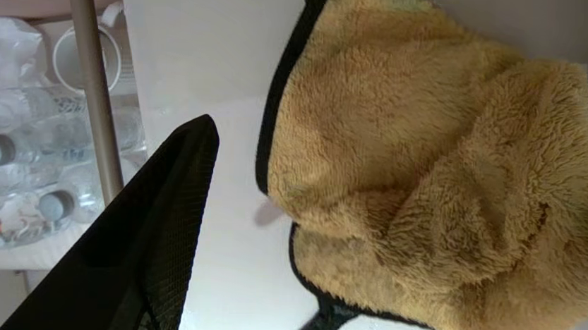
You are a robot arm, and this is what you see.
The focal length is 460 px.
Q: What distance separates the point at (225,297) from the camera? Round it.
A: The camera sees the point at (225,297) at a depth of 10 inches.
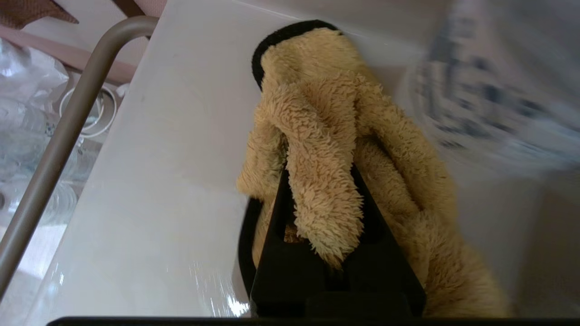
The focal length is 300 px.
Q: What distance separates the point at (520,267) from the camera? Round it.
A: The camera sees the point at (520,267) at a depth of 5 inches.
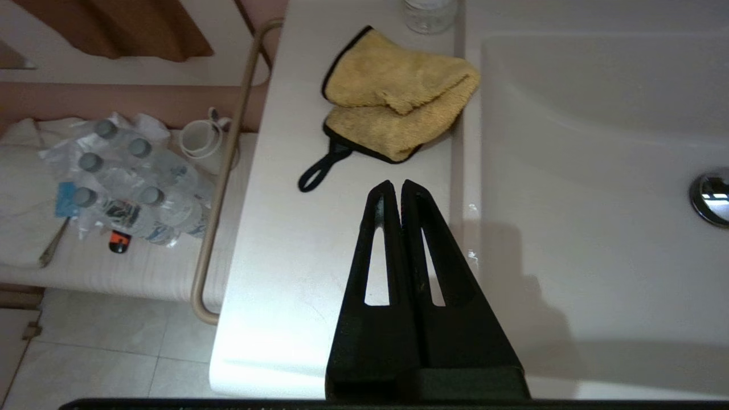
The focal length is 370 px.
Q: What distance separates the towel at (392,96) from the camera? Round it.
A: The camera sees the towel at (392,96) at a depth of 13 inches.
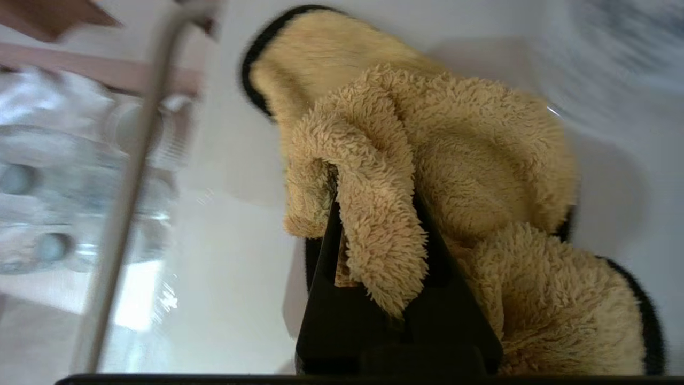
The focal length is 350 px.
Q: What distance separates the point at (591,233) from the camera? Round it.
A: The camera sees the point at (591,233) at a depth of 5 inches.
